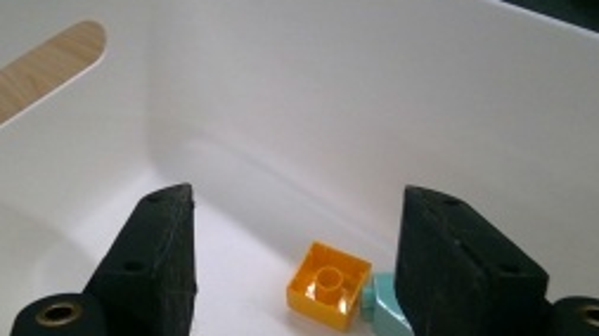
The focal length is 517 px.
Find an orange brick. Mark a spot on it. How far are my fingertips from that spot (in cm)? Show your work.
Where the fingertips would meet: at (295, 240), depth ≈ 11.2 cm
Orange brick: at (328, 282), depth ≈ 25.5 cm
Forward = object depth − fingertip depth = 25.5 − 11.2 = 14.3 cm
Right of the fingertips ≈ 2.7 cm
Down from the fingertips ≈ 2.9 cm
Total distance = √(forward² + right² + down²) = √(14.3² + 2.7² + 2.9²) = 14.8 cm
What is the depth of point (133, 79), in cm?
29.5
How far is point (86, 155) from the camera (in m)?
0.295
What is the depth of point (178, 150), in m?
0.336
